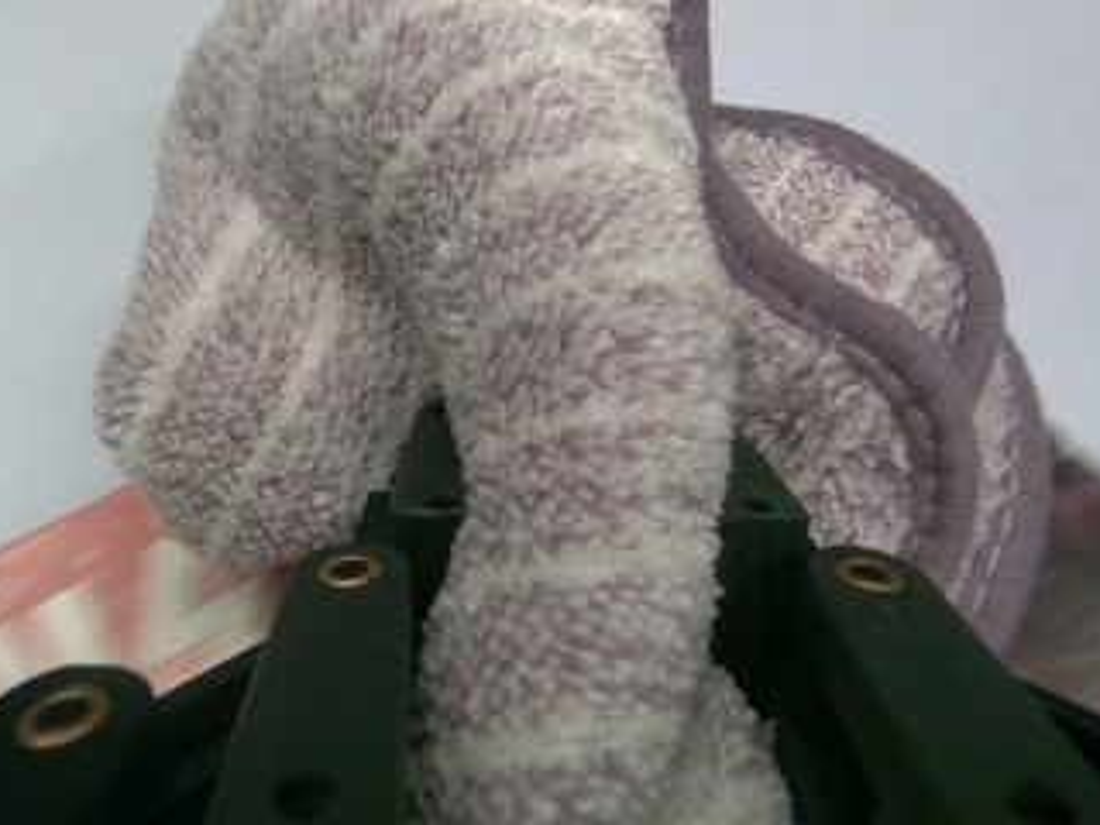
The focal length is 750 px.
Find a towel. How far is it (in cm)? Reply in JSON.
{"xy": [472, 214], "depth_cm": 6.8}
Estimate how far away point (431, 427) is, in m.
0.087
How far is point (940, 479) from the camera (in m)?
0.094
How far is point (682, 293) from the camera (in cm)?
6.2
